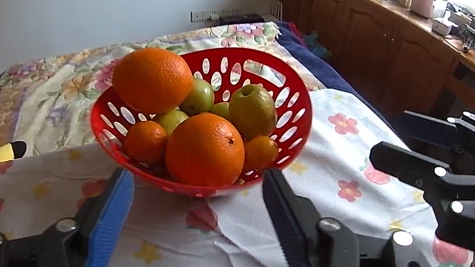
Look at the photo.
Suppose the picture is rotated 270 degrees counterclockwise. Is the large orange at 152,79 then in the top or bottom half? Return JSON.
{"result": "top"}
If a spotlight crossed the photo starting at the left edge, would it light the large orange at 152,79 before or after lighting the centre? Return JSON.
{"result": "before"}
If the wooden sideboard at 388,52 were pushed a little toward the left edge of the frame, would it get farther from the centre? Return JSON.
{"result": "no"}
